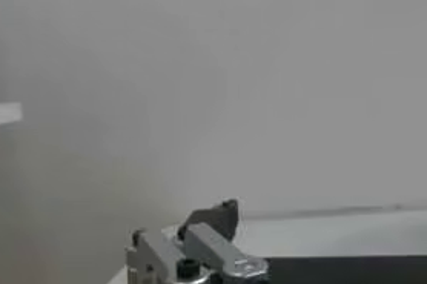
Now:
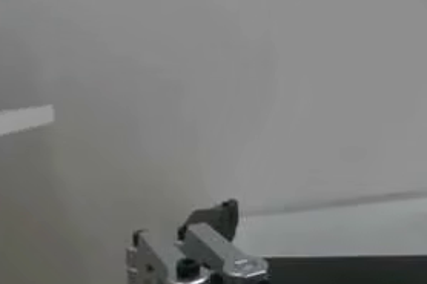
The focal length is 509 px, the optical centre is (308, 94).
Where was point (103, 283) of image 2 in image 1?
out of view
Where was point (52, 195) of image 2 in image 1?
[13, 193]
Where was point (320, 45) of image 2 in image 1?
[292, 59]
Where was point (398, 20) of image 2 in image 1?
[369, 40]
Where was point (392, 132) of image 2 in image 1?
[357, 149]
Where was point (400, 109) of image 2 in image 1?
[366, 127]
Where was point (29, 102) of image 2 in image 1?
out of view
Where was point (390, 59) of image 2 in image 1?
[360, 77]
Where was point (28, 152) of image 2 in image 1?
out of view
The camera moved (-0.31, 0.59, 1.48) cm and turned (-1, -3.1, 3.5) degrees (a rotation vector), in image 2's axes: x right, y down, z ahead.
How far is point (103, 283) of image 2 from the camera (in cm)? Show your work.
Match in image 1: out of view, so can't triangulate
Depth by eye: about 77.6 cm
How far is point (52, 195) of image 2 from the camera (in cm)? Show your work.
Match in image 1: (13, 193)
Lens distortion: small
With the camera's turn undone = (13, 193) rotated by (1, 3.1, -3.5) degrees = (56, 198)
Disparity in x = 56 - 52 = 4 px, too small to triangulate
Depth by eye: about 75.8 cm
